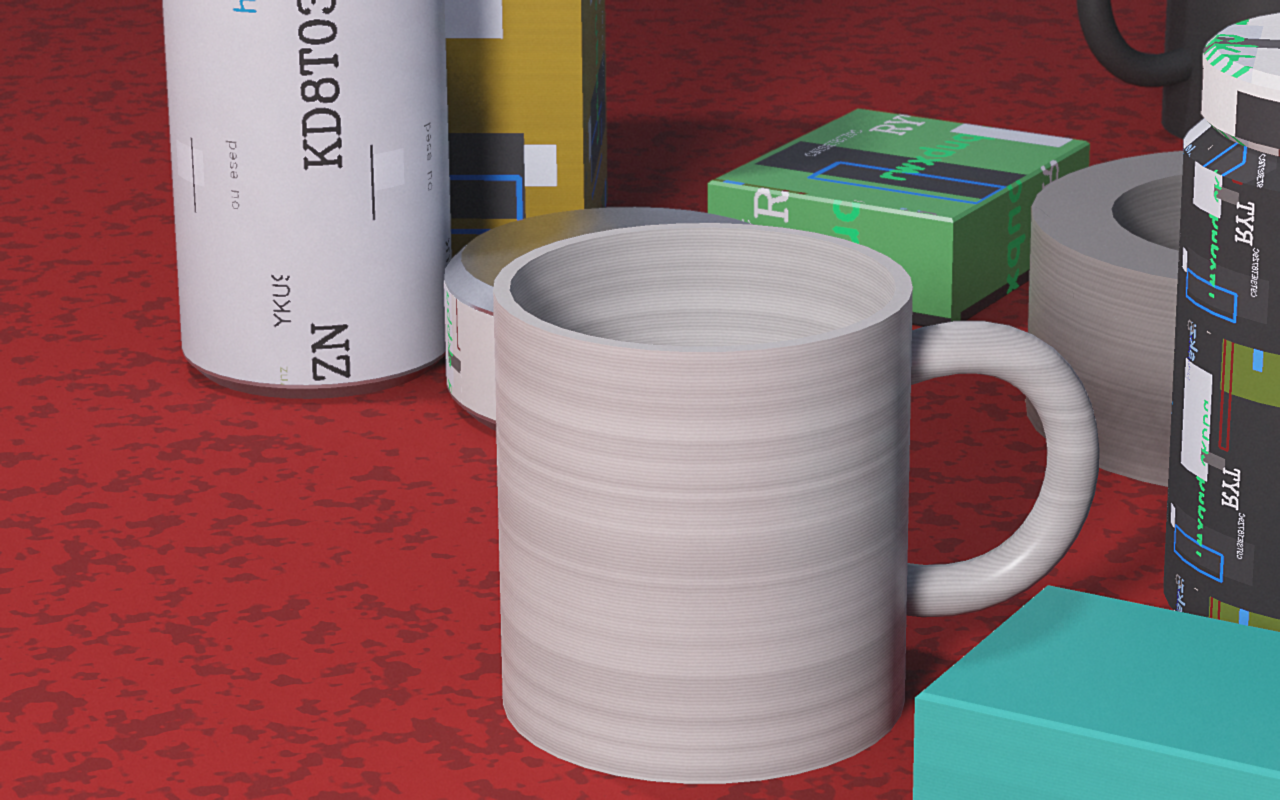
What's the z-distance of the box near [911, 199] from the camera in m?
Answer:
0.877
What's the z-distance of the mug near [735, 495] from the camera in m?
Answer:
0.614
What's the as-the-crow-flies distance from the mug near [735, 495] to the box near [911, 199] in m?
Answer:
0.276
How far apart, point to point, are pixel [690, 634] and pixel [710, 723] in m?
Answer:
0.018
What's the depth of pixel [637, 476] in this frame in m?
Answer:
0.614
Compute the norm of the vector from pixel [1266, 634] to pixel [458, 711]. Use m.
Answer:
0.154
What's the distance to pixel [690, 634] from the camera position in m?
Answer:
0.622
Measure the straight-line distance from pixel [832, 667] to pixel [1002, 595]. Use m.
Answer:
0.046
